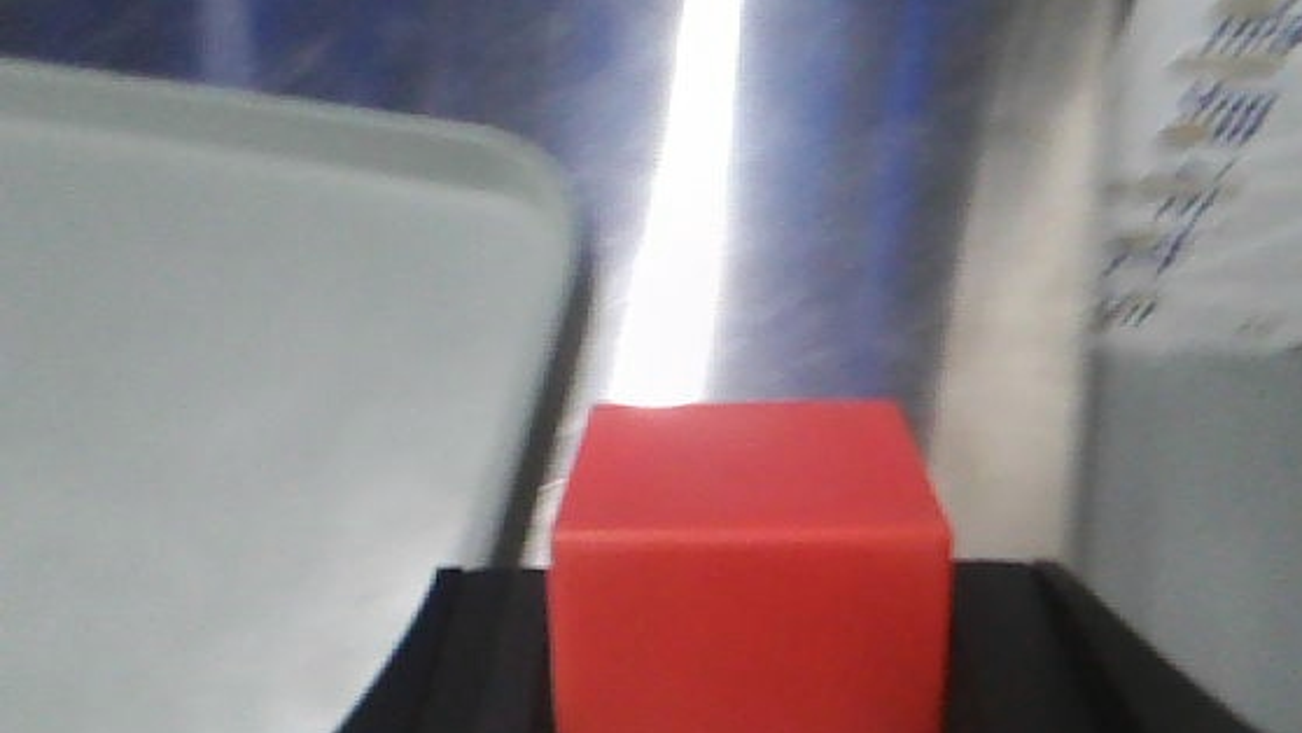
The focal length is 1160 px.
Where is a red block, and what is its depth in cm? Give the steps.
Position in the image: (750, 617)
Endpoints: (549, 638), (948, 638)
Apparent size = 948 − 549 = 399 px
True size ≈ 3.5 cm
Depth = focal length × true size ÷ apparent size = 1160 × 3.5 ÷ 399 = 10.2 cm
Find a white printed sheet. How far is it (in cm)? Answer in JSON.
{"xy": [1296, 92], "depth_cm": 78.7}
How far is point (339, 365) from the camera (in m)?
0.28
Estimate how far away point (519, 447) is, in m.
0.26
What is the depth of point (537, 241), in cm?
28.9
